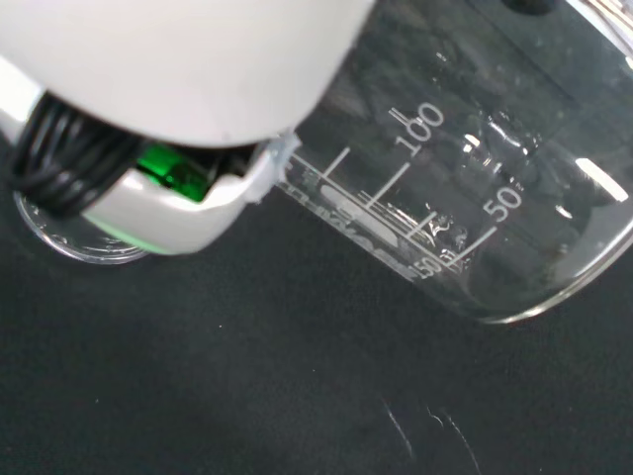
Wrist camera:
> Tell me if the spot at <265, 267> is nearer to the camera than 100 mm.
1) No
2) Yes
1)
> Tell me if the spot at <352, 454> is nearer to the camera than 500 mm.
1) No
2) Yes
2)
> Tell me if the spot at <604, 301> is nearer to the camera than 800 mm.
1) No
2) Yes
2)
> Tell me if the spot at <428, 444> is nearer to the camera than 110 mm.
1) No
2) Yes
1)
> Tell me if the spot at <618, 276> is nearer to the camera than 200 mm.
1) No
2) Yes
1)
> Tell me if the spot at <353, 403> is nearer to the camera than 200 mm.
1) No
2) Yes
1)
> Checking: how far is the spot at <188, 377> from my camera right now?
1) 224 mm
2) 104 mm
1)
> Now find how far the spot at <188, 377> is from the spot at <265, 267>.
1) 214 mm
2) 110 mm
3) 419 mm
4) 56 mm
4)
